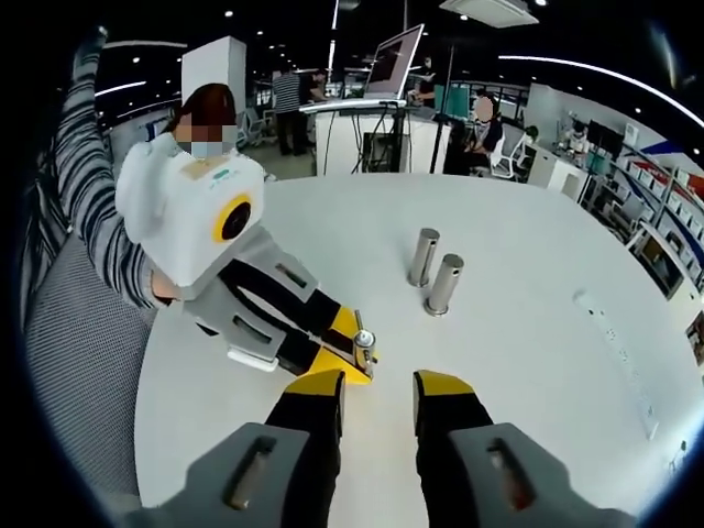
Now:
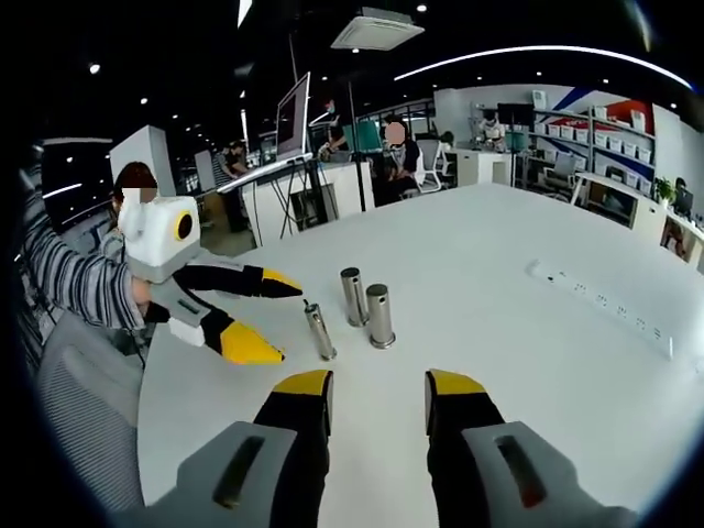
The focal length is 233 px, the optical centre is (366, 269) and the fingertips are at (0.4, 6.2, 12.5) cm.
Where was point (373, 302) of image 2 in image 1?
[444, 271]
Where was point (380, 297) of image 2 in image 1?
[454, 269]
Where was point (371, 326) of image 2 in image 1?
[431, 291]
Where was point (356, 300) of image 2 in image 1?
[424, 262]
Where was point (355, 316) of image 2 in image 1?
[417, 275]
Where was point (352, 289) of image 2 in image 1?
[425, 250]
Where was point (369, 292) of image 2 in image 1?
[445, 260]
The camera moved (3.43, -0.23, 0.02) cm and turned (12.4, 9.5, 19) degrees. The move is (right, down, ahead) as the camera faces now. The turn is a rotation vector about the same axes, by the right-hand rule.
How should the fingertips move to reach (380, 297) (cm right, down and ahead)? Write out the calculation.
Same point in image 1: (454, 269)
Lens distortion: too large to triangulate
Depth ~ 19.6 cm
Right of the camera = (x - centre x) * depth / focal length = (380 - 366) * 19.6 / 233 = 1.2 cm
Down from the camera = (y - centre y) * depth / focal length = (297 - 269) * 19.6 / 233 = 2.4 cm
Offset = (right, down, depth) - fingertips = (1.2, 2.4, 19.6) - (0.4, 6.2, 12.5) = (0.8, -3.8, 7.1) cm
Would closing now pinch that exact spot? no
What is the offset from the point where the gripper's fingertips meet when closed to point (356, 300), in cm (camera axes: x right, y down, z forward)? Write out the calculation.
Same point in image 1: (424, 262)
Lens distortion: small
Without the rotation = (424, 262) rotated by (-12.4, -9.5, -19) degrees = (388, 300)
Disparity in x = 388 - 356 = 32 px
Pixels from centre = 388 - 366 = 22 px
Depth = (focal length * move right - pixels from centre * move ahead) / disparity = (233 * 3.43 - 22 * 0.02) / 32 = (799.19 - 0.44) / 32 = 798.75 / 32 = 25.0 cm
Right of the camera = (x - centre x) * depth / focal length = (356 - 366) * 25.0 / 233 = -1.1 cm
Down from the camera = (y - centre y) * depth / focal length = (300 - 269) * 25.0 / 233 = 3.3 cm
Offset = (right, down, depth) - fingertips = (-1.1, 3.3, 25.0) - (0.4, 6.2, 12.5) = (-1.5, -2.9, 12.5) cm
Would closing now pinch that exact spot? no
